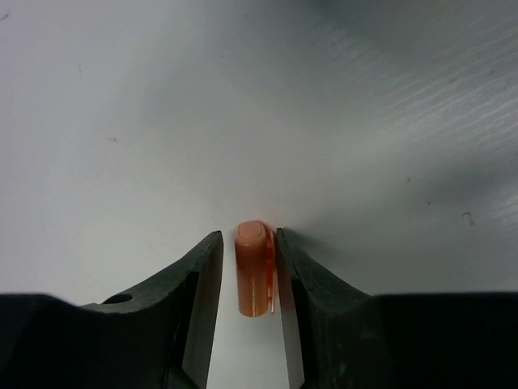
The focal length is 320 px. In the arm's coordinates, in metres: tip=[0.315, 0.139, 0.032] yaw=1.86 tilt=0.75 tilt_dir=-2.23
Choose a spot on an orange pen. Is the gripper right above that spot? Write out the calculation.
Orange pen: at (254, 237)
Going straight down, the gripper lands at: (249, 238)
Error right in the picture ≈ 0.004 m
Error up in the picture ≈ 0.002 m
Picture right, in the arm's axes = (cos(yaw), sin(yaw)) = (cos(1.86), sin(1.86)) = (-0.285, 0.958)
Picture up, in the arm's axes = (-sin(yaw), cos(yaw)) = (-0.958, -0.285)
Move = error right × picture right + error up × picture up = 0.004 × (-0.285, 0.958) + 0.002 × (-0.958, -0.285) = (-0.003, 0.003) m
New position = tip + move = (0.315, 0.139) + (-0.003, 0.003) = (0.312, 0.142) m
Length of the move = √((-0.003)² + 0.003²) = 0.004 m
Lined up (within 0.02 m)? 0.004 < 0.02, so yes
